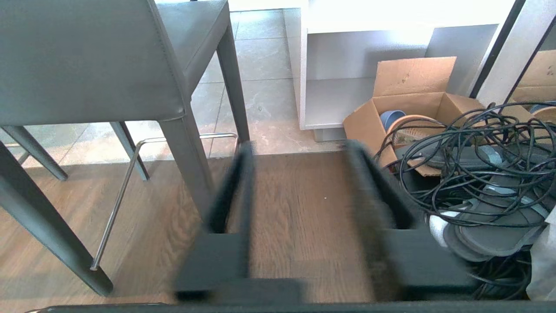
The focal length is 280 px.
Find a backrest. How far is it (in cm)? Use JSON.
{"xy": [87, 66], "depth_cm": 32.7}
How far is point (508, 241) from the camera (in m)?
0.468
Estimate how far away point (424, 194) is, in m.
0.547
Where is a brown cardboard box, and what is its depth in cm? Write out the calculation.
Position in the image: (412, 78)
Opposite edges: (344, 120), (449, 79)
Apparent span = sqrt((449 - 344)**2 + (120 - 79)**2) = 113 px
Physical span ~ 35.9 cm
Distance from the camera = focal length * physical span / apparent span = 280 * 35.9 / 113 = 89.0 cm
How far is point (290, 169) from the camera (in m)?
1.034
